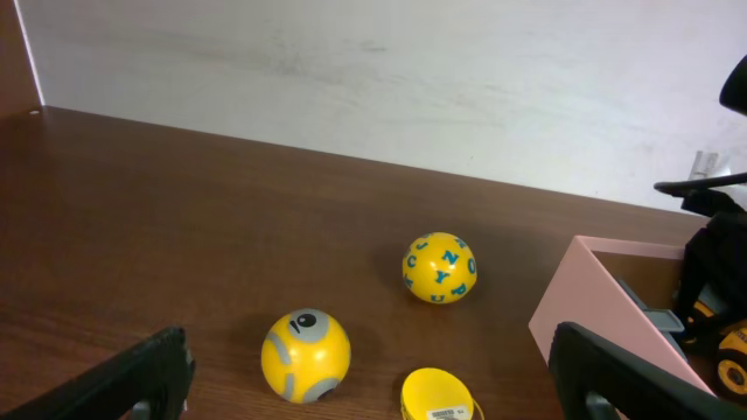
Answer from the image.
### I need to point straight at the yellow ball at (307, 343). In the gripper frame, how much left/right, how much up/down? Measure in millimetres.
left by 40 mm; down by 100 mm

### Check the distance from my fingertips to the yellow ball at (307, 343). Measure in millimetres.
roughly 145 mm

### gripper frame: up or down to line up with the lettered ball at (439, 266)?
down

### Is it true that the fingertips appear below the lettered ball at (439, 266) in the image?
yes

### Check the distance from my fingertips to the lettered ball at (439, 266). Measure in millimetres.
roughly 230 mm

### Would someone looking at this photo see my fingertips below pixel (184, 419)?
no

